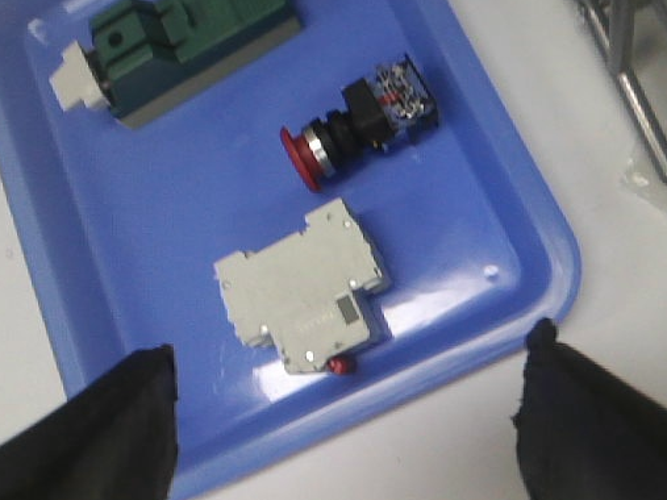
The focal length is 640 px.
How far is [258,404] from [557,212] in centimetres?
17.6

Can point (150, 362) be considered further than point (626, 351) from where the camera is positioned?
No

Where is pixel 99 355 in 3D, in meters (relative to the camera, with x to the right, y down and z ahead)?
(-0.124, 0.056, 0.347)

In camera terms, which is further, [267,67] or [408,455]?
[267,67]

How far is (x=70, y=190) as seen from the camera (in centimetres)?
38.6

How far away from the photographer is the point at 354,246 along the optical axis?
0.985 feet

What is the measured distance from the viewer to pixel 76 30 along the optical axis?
411mm

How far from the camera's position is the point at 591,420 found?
0.091 meters

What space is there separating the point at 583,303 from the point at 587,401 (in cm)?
23.1

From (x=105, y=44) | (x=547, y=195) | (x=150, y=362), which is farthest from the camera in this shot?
(x=105, y=44)

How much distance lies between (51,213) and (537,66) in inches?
10.95

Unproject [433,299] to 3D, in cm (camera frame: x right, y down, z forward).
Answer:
(5.0, 2.5, 32.3)

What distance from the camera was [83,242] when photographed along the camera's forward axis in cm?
37.5

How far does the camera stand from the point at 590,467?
91 millimetres

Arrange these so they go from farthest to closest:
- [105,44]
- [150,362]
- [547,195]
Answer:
[105,44] > [547,195] > [150,362]

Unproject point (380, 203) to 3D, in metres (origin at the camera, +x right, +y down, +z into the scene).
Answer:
(0.025, -0.025, 0.340)

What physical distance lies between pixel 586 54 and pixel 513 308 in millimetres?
140

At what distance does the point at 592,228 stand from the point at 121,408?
0.272 m

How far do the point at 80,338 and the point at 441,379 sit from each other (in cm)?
18.9

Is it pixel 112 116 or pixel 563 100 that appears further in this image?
pixel 112 116

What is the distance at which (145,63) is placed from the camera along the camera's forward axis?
33.9 cm

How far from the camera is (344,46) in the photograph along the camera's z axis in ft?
1.187

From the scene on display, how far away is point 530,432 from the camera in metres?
0.112
